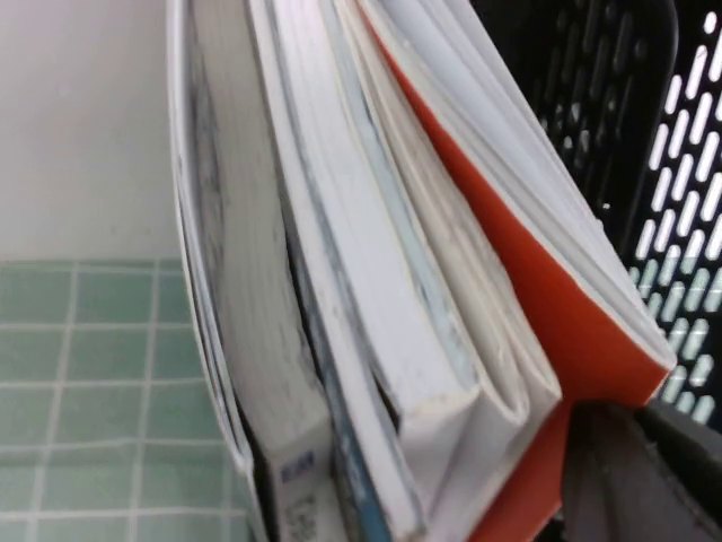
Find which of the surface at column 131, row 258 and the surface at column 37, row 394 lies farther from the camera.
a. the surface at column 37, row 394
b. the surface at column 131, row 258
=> b
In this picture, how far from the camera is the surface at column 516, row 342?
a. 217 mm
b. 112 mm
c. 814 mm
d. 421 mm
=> b
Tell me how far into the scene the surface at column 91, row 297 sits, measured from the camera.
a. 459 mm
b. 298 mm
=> a
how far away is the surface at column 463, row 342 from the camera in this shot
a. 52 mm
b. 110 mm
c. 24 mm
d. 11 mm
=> b
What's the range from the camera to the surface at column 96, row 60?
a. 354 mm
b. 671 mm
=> a
